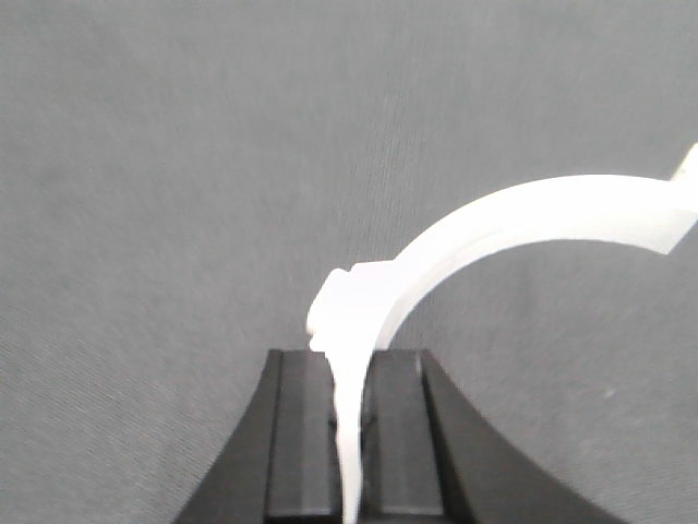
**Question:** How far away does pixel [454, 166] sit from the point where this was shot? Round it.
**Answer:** 0.34m

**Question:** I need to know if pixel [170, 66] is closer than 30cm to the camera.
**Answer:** no

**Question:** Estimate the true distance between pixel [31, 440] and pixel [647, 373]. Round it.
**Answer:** 0.28m

